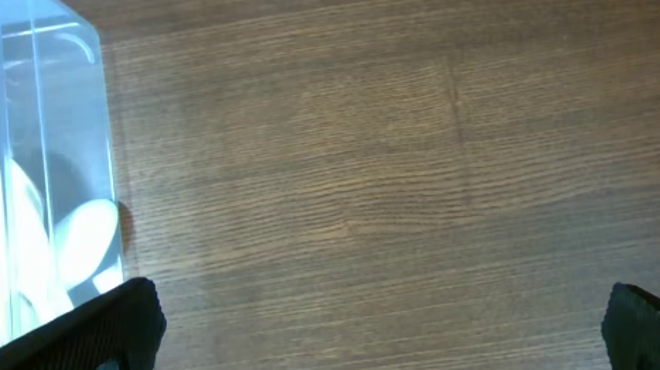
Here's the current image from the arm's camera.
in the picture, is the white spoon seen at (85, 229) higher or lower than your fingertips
The white spoon seen at (85, 229) is higher in the picture.

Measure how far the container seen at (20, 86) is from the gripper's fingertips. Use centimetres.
The gap is 29.5 cm.

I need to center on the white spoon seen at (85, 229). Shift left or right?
Left, that's it.

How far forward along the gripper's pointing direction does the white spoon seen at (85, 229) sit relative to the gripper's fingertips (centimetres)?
13.7 cm.

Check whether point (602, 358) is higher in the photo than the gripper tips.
No.

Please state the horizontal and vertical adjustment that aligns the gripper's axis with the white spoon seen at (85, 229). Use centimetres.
Move 16.7 cm to the left and 8.2 cm down.

